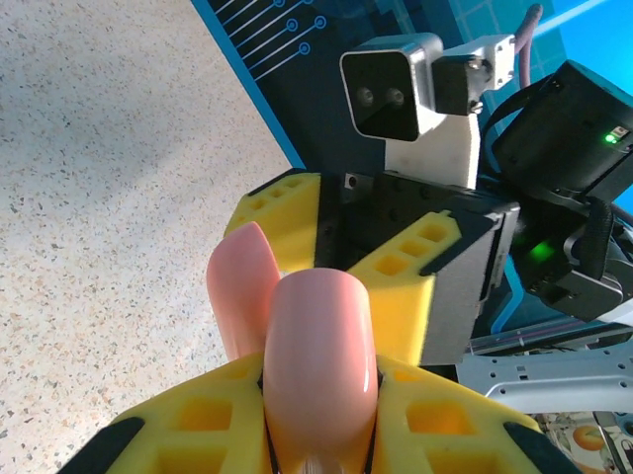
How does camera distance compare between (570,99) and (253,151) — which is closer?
(570,99)

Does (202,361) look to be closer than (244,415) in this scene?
No

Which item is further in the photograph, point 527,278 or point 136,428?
point 527,278

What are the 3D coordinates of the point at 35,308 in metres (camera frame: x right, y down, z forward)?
(-0.169, 0.043, 0.229)

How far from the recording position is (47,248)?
24.7 centimetres

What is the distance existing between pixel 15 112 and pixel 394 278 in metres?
0.285

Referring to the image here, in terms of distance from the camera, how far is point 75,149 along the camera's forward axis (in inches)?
11.39

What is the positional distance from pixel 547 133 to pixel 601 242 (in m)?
0.076

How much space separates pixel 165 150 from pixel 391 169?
0.849ft

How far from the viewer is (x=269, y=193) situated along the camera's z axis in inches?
7.76

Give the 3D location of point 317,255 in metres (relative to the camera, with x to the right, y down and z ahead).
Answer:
(0.001, 0.010, 0.213)

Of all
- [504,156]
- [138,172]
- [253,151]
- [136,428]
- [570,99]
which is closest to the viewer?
[136,428]

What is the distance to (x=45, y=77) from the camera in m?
0.288

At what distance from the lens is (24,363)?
21.5cm

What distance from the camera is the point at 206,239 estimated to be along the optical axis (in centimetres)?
38.1

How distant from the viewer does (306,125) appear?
2.111ft

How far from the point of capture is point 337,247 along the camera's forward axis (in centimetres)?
22.2

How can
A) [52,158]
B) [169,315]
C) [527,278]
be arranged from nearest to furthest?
1. [527,278]
2. [52,158]
3. [169,315]

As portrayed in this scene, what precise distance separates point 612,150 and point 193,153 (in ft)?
1.172

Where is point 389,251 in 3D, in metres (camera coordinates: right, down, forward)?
(0.025, 0.005, 0.135)

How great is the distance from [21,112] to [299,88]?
1.381 feet

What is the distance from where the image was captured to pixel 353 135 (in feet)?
2.082

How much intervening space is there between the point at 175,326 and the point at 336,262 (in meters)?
0.165
